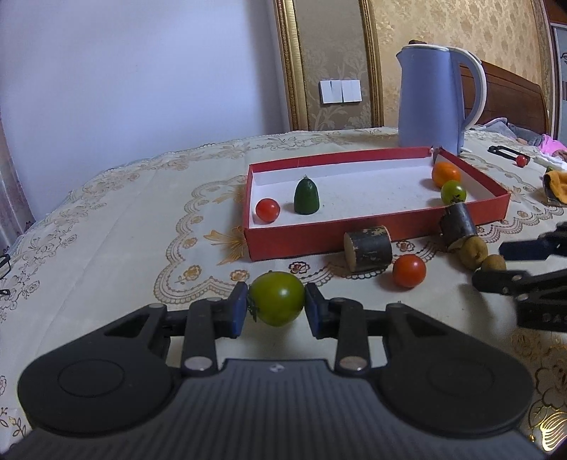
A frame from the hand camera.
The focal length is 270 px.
> The arm sets a ruler down so it separates the red tomato seen at (408, 272) from the dark green fruit seen at (306, 200). Which side of the ruler is the dark green fruit seen at (306, 200) on in the image, right or left?
1) left
2) right
1
> Would the dark green fruit seen at (306, 200) lead if the dark green fruit seen at (306, 200) and the red tomato seen at (408, 272) got reeled in toward the camera together?
1) yes
2) no
2
> A helper must lay a rope straight from the camera to one object. Which requires the shortest rope, the red tomato seen at (408, 272) or the dark green fruit seen at (306, 200)?
1) the dark green fruit
2) the red tomato
2
> Sweeping your gaze from the left side of the picture, which of the red tomato seen at (408, 272) or the dark green fruit seen at (306, 200) would you notice later?
1) the dark green fruit
2) the red tomato
2
